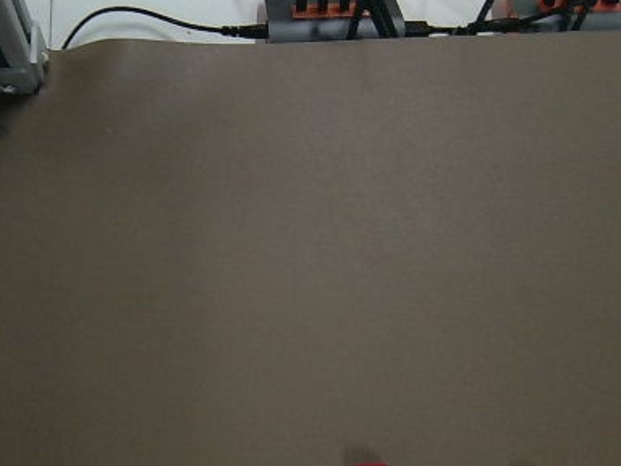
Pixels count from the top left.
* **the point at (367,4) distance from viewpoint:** 18.4 inches
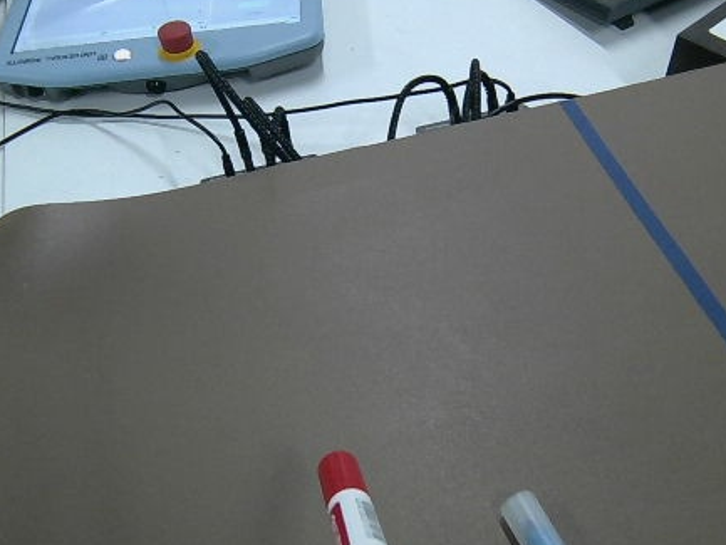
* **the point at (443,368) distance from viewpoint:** 14.5 inches
